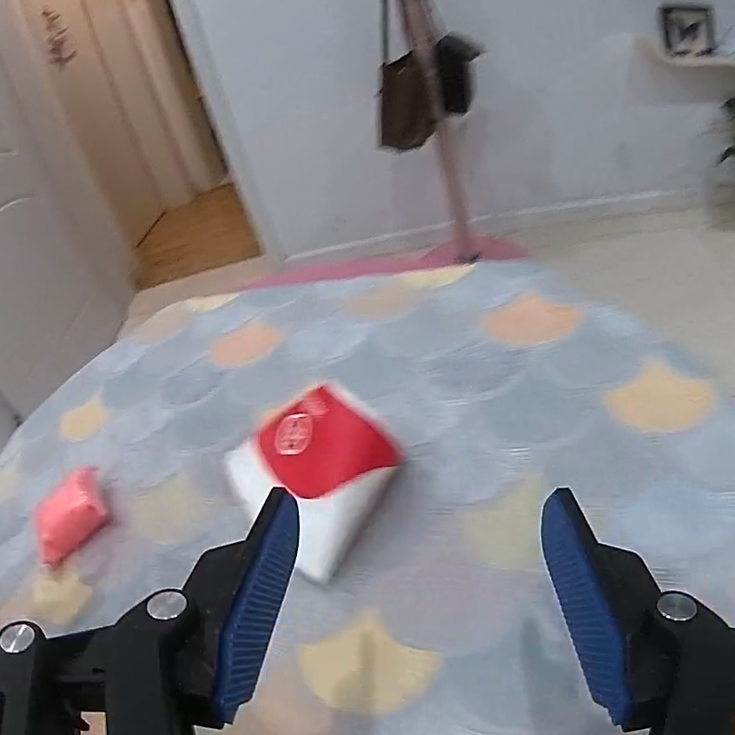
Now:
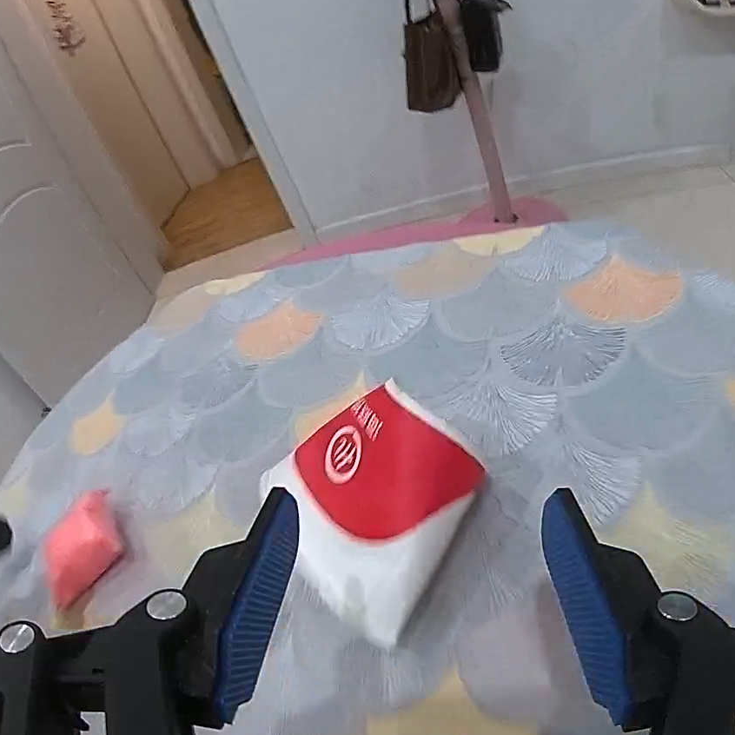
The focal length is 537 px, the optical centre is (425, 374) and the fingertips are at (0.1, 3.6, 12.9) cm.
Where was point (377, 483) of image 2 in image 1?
[317, 455]
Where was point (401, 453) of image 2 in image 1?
[337, 433]
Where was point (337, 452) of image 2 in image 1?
[286, 433]
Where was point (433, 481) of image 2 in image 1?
[360, 455]
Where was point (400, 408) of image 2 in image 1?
[338, 402]
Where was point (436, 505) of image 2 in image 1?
[361, 471]
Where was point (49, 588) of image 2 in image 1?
[38, 552]
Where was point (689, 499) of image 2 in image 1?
[567, 481]
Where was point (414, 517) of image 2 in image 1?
[344, 479]
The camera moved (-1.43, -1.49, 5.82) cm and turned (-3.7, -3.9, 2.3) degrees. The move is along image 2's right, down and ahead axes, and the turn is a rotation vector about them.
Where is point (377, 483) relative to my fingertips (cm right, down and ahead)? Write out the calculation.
Same point in image 1: (317, 455)
Lens distortion: small
With the camera's turn undone = (317, 455) rotated by (3.7, 3.9, -2.3) degrees = (358, 423)
Parallax in y = 423 − 483 = -60 px
Pixels from centre = 423 − 374 = 49 px
Depth = (focal length × move down − pixels from centre × move ahead) / parallax = (537 × (-1.49) − 49 × 5.82) / (-60) = (-800.13 − 285.18) / (-60) = -1085.31 / (-60) = 18.1 cm
Right of the camera = (x − centre x) × depth / focal length = (377 − 425) × 18.1 / 537 = -1.6 cm
Down from the camera = (y − centre y) × depth / focal length = (483 − 374) × 18.1 / 537 = 3.7 cm
From the fingertips = (right, down, depth) − fingertips = (-1.6, 3.7, 18.1) − (0.1, 3.6, 12.9) = (-1.7, 0.1, 5.2) cm
If I closed now, would that point be between the fingertips? no
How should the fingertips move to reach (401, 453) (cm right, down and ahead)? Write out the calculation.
Same point in image 1: (337, 433)
Lens distortion: small
With the camera's turn undone = (337, 433) rotated by (3.7, 3.9, -2.3) degrees = (376, 400)
Parallax in y = 400 − 453 = -53 px
Pixels from centre = 400 − 374 = 26 px
Depth = (focal length × move down − pixels from centre × move ahead) / parallax = (537 × (-1.49) − 26 × 5.82) / (-53) = (-800.13 − 151.32) / (-53) = -951.45 / (-53) = 18.0 cm
Right of the camera = (x − centre x) × depth / focal length = (401 − 425) × 18.0 / 537 = -0.8 cm
Down from the camera = (y − centre y) × depth / focal length = (453 − 374) × 18.0 / 537 = 2.6 cm
From the fingertips = (right, down, depth) − fingertips = (-0.8, 2.6, 18.0) − (0.1, 3.6, 12.9) = (-0.9, -1.0, 5.1) cm
If I closed now, would that point be between the fingertips? no
